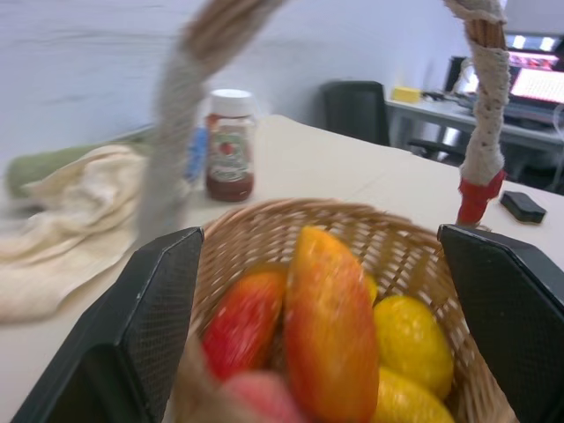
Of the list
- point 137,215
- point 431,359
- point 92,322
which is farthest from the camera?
point 431,359

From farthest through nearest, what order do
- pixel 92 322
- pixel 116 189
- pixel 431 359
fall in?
pixel 116 189
pixel 431 359
pixel 92 322

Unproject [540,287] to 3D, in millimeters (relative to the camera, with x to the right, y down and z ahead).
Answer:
(48, 14, 63)

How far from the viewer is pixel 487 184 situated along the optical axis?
0.199 meters

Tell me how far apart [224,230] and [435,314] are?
0.163 m

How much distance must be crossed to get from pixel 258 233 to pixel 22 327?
19.1 cm

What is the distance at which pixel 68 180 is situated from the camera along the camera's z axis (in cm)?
42.0

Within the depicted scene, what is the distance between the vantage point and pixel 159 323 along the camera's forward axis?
0.069m

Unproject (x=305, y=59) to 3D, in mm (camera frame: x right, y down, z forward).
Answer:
(61, -397, 895)

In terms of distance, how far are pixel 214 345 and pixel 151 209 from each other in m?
0.108

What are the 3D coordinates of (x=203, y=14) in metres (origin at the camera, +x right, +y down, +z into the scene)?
(-0.027, -0.067, 0.117)

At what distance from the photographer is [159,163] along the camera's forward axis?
0.438 feet

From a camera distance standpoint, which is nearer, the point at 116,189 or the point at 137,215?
the point at 137,215

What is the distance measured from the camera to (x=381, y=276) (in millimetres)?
284

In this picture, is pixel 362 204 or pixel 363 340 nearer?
pixel 363 340

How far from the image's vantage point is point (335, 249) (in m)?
0.214

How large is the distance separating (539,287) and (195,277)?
0.258ft

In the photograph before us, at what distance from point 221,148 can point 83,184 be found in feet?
0.578

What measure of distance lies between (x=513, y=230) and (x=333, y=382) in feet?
1.548

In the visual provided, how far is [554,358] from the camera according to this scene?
59 millimetres

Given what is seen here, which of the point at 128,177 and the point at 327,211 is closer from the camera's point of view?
the point at 327,211

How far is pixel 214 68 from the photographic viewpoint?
124 millimetres

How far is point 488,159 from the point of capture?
0.191 metres
